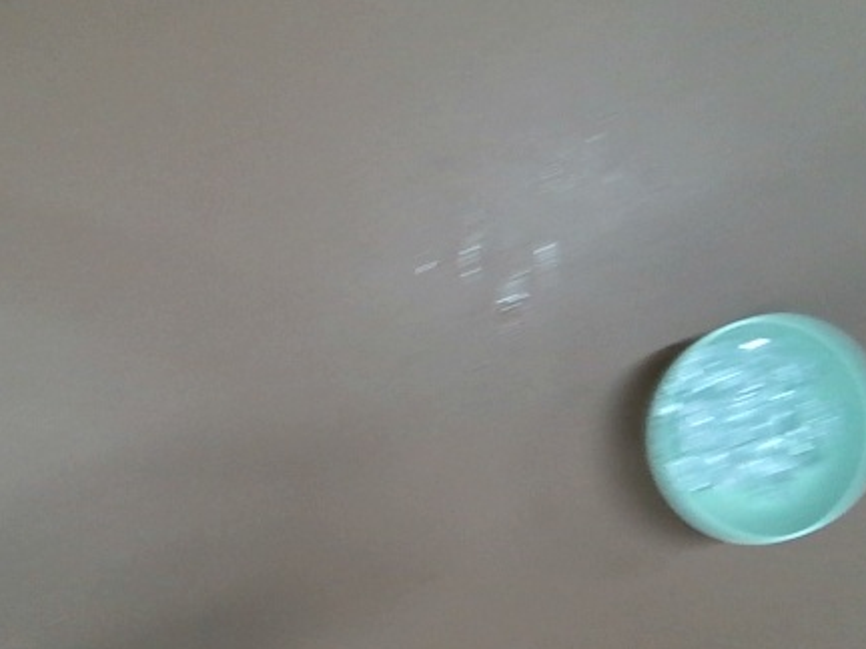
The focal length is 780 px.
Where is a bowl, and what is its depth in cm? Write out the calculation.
Position in the image: (766, 431)
Opposite edges: (718, 331), (817, 530)
Size in the image = √((817 - 718)² + (530 - 331)²) = 222 px
Physical size ≈ 13.3 cm
Depth = focal length · physical size / size in the image = 780 · 13.3 / 222 = 46.7 cm
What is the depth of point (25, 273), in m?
0.492
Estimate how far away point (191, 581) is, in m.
0.511
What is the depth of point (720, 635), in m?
0.519
